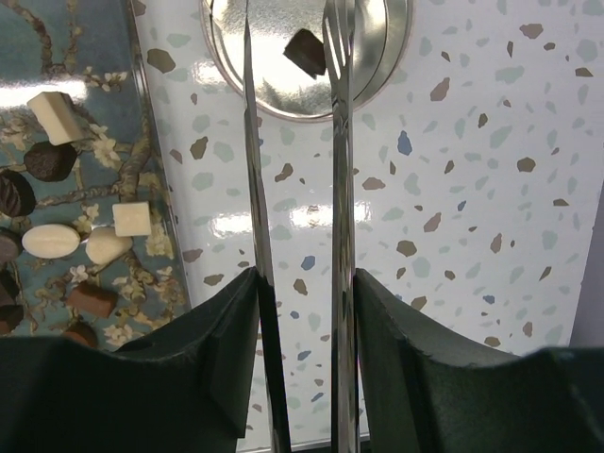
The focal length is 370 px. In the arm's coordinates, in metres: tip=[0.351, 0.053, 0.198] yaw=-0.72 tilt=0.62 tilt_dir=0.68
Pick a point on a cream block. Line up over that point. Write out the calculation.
Cream block: at (49, 106)
Spot straight below the gripper: (282, 197)
Gap right in the picture ≈ -0.164 m
Gap up in the picture ≈ 0.075 m
Picture right, in the arm's axes = (cos(yaw), sin(yaw)) = (cos(-0.72), sin(-0.72)) = (0.752, -0.659)
Picture up, in the arm's axes = (-sin(yaw), cos(yaw)) = (0.659, 0.752)
Move = gap right · picture right + gap up · picture up = -0.164 · (0.752, -0.659) + 0.075 · (0.659, 0.752) = (-0.074, 0.164) m
Target = tip + move = (0.351, 0.053) + (-0.074, 0.164) = (0.277, 0.217) m
Length of the move = √((-0.074)² + 0.164²) = 0.180 m
Lined up already (within 0.02 m)? 0.180 ≥ 0.02, so no
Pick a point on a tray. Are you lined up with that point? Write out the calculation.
Tray: at (74, 47)
Spot straight below the gripper: (282, 197)
Gap right in the picture ≈ -0.150 m
Gap up in the picture ≈ 0.116 m
Picture right, in the arm's axes = (cos(yaw), sin(yaw)) = (cos(-0.72), sin(-0.72)) = (0.752, -0.659)
Picture up, in the arm's axes = (-sin(yaw), cos(yaw)) = (0.659, 0.752)
Move = gap right · picture right + gap up · picture up = -0.150 · (0.752, -0.659) + 0.116 · (0.659, 0.752) = (-0.036, 0.186) m
Target = tip + move = (0.351, 0.053) + (-0.036, 0.186) = (0.315, 0.239) m
Length of the move = √((-0.036)² + 0.186²) = 0.189 m
Lined up (within 0.02 m)? 0.189 ≥ 0.02, so no
